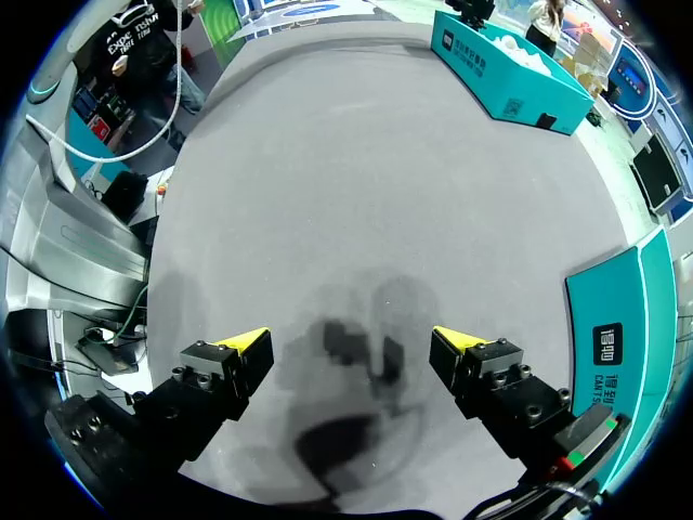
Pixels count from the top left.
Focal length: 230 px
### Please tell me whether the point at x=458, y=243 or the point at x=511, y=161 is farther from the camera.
The point at x=511, y=161.

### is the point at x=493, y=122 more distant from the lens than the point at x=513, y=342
Yes.

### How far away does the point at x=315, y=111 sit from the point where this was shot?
346 mm.

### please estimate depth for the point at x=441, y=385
202 mm.

